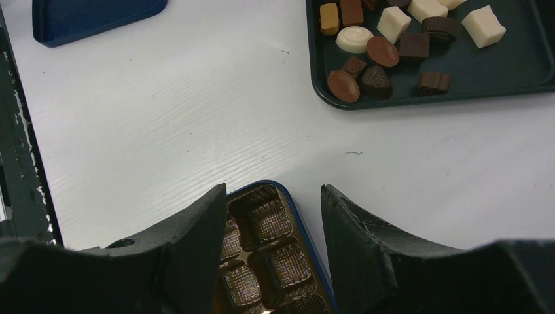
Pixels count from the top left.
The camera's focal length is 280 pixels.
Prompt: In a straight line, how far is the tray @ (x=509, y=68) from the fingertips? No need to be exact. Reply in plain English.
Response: 275 millimetres.

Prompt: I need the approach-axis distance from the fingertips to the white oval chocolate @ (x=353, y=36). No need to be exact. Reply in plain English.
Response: Around 198 millimetres forward.

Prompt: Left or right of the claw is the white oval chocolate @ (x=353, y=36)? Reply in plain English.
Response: Right!

